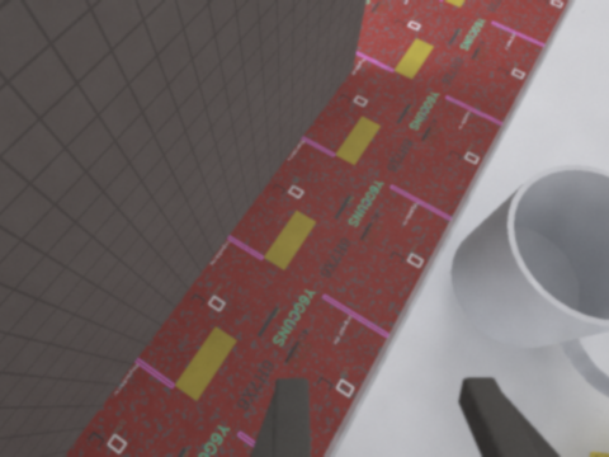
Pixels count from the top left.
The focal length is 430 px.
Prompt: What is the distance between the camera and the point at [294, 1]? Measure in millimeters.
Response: The depth is 651 mm.

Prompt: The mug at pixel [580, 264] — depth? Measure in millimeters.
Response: About 276 mm.

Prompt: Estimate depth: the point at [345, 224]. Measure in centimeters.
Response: I'd estimate 96.8 cm.

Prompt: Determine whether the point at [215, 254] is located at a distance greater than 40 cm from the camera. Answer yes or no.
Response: Yes

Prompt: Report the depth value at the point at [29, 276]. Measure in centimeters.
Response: Somewhere near 44.5 cm.

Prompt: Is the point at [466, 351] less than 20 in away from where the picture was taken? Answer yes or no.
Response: Yes

